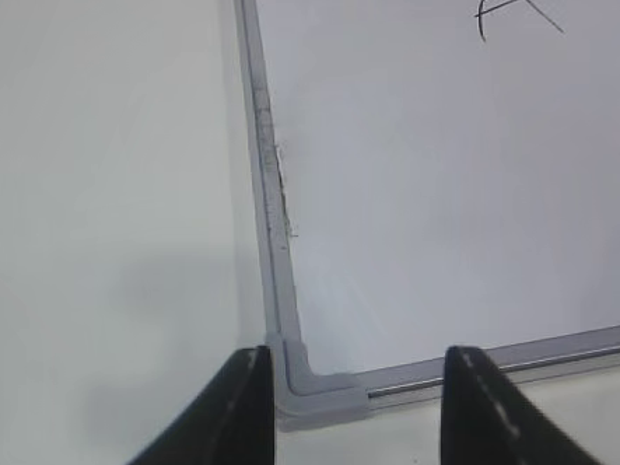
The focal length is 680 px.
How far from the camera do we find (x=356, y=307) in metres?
0.360

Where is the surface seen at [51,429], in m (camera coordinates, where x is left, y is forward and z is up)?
(0.123, 0.338, -0.094)

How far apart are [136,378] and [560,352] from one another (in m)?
0.211

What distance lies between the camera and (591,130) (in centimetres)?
42.3

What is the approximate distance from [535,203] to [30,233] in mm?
296

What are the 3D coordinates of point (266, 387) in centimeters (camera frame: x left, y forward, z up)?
(0.7, 10.8, -2.4)

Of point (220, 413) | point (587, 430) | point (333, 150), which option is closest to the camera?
point (220, 413)

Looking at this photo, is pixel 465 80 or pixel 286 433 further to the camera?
pixel 465 80

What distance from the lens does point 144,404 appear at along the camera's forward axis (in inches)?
13.48

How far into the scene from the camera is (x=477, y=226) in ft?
1.264

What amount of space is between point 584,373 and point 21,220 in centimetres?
32.8

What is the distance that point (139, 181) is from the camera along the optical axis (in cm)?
43.7

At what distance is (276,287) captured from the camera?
373 mm

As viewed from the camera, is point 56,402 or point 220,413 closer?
point 220,413

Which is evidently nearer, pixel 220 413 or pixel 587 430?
pixel 220 413

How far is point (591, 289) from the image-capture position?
13.90 inches

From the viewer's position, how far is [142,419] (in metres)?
0.337

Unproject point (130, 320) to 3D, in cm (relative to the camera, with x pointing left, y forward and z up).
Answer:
(9.5, 37.3, -4.6)

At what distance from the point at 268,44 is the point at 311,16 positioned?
4.4 centimetres

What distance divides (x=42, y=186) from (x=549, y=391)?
32.0 centimetres

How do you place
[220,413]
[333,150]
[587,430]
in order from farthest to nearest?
[333,150], [587,430], [220,413]

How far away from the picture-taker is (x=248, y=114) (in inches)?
18.34

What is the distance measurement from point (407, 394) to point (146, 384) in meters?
0.130
